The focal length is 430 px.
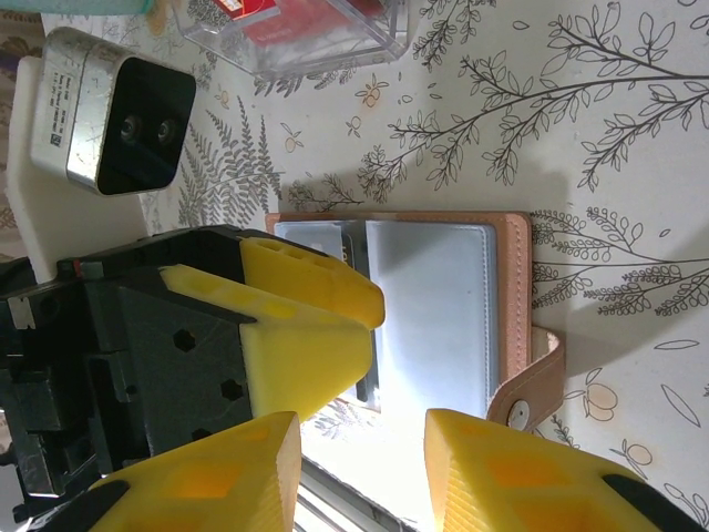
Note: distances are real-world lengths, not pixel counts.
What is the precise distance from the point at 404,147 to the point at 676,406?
0.13 meters

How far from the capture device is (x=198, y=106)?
0.30 metres

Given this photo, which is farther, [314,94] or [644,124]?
[314,94]

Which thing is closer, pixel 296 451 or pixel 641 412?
pixel 296 451

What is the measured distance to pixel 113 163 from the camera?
0.13m

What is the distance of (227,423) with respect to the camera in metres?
0.11

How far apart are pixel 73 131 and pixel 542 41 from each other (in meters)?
0.14

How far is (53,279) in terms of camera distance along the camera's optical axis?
13.3 centimetres

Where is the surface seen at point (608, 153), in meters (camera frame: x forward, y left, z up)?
(0.128, -0.075, 0.033)

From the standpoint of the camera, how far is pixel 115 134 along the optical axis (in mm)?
122

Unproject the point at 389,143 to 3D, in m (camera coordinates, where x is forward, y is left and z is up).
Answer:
(0.186, -0.014, 0.053)

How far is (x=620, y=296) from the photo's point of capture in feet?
0.44

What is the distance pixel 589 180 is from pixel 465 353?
0.08 metres

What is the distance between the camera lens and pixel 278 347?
11.2 centimetres

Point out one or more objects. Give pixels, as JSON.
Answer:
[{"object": "clear box", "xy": [233, 44]}]

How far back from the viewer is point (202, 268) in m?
0.17

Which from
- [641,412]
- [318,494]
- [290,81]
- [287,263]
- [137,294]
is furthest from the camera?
[318,494]

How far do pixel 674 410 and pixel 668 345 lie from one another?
21 millimetres
